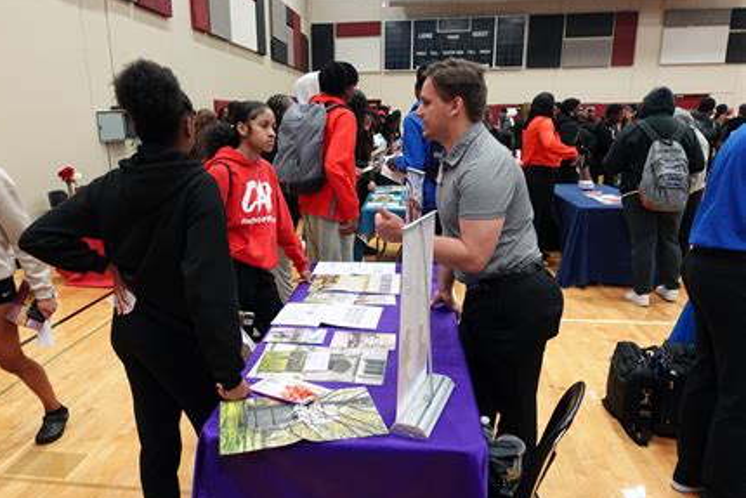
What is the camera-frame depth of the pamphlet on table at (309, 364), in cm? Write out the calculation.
Edge pixels: (255, 362), (386, 368)
Actual span parallel to the image plane ≈ 35.7 cm
Apparent span = sqrt((386 - 255)^2 + (368 - 362)^2) = 131 px
Focal length ≈ 550 px
Depth = focal length * actual span / apparent span = 550 * 35.7 / 131 = 149.9 cm
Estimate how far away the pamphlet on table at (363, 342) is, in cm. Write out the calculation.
Edge pixels: (331, 339), (396, 342)
Actual span parallel to the image plane ≈ 19.4 cm
Apparent span = sqrt((396 - 331)^2 + (342 - 339)^2) = 65 px
Depth = focal length * actual span / apparent span = 550 * 19.4 / 65 = 164.2 cm
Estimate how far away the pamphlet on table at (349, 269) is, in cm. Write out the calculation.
Edge pixels: (313, 268), (395, 268)
Actual span parallel to the image plane ≈ 35.3 cm
Apparent span = 395 - 313 = 82 px
Depth = focal length * actual span / apparent span = 550 * 35.3 / 82 = 236.8 cm
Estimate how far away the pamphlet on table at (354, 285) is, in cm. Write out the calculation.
Edge pixels: (311, 284), (399, 284)
Actual span parallel to the image plane ≈ 34.9 cm
Apparent span = 399 - 311 = 88 px
Depth = focal length * actual span / apparent span = 550 * 34.9 / 88 = 218.1 cm
